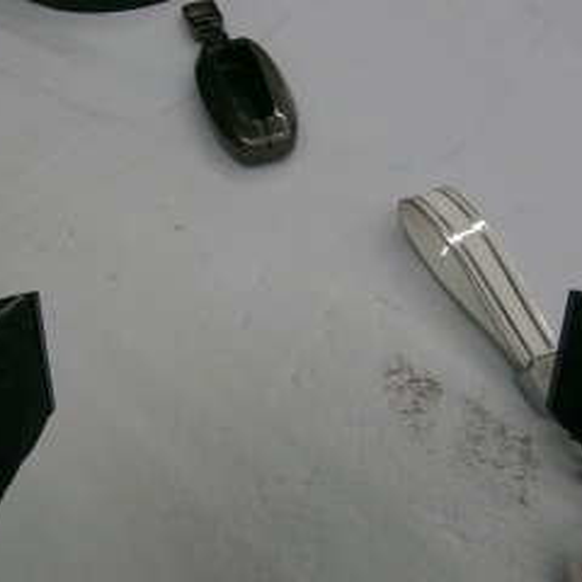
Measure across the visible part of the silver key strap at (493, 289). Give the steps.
Physical size ~ 2.1 cm
Edges: (465, 311), (518, 271)
Size in pixels = sqrt((518 - 465)**2 + (311 - 271)**2) = 66 px
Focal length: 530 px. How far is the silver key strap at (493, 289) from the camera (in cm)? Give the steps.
Distance = focal length * physical size / size in pixels = 530 * 2.1 / 66 = 16.9 cm
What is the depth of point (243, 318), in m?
0.184
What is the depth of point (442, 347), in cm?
17.2
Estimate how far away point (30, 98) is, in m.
0.276
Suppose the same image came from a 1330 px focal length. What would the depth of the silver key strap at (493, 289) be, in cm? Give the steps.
Distance = focal length * physical size / size in pixels = 1330 * 2.1 / 66 = 42.3 cm
